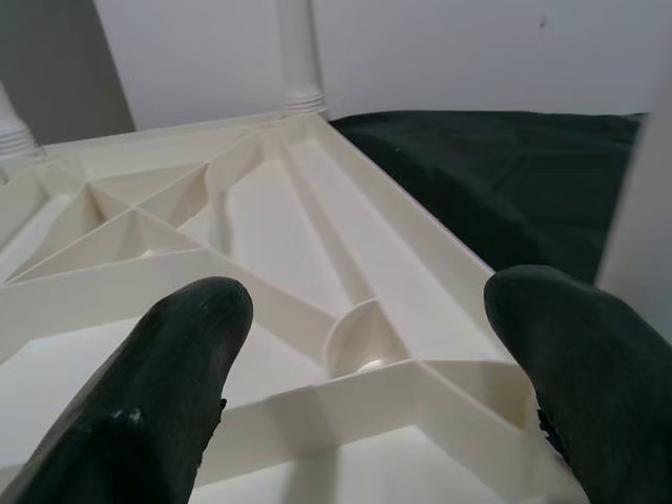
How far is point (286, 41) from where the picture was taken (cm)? 45.6 centimeters
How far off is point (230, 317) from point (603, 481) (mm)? 71 millimeters
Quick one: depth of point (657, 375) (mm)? 60 millimeters
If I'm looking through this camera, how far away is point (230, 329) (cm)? 8.8 centimeters
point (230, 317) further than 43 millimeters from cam Yes
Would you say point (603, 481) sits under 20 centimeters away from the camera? Yes
